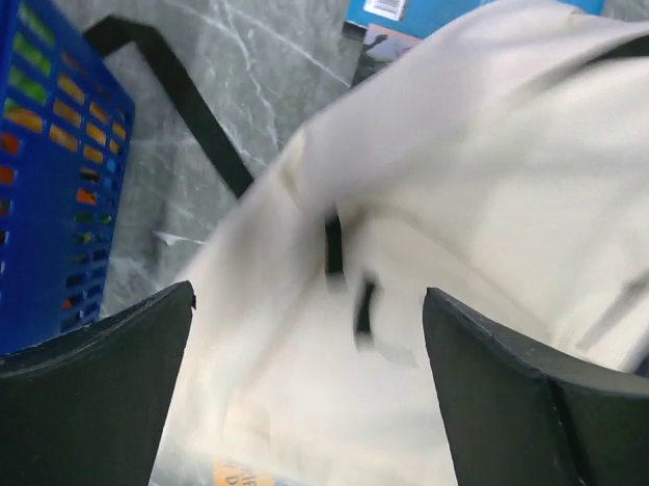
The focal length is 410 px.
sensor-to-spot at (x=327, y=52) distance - 38 cm
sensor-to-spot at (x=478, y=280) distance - 29 cm
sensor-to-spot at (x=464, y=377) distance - 10 cm
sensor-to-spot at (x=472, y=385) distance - 10 cm
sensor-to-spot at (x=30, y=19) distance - 21 cm
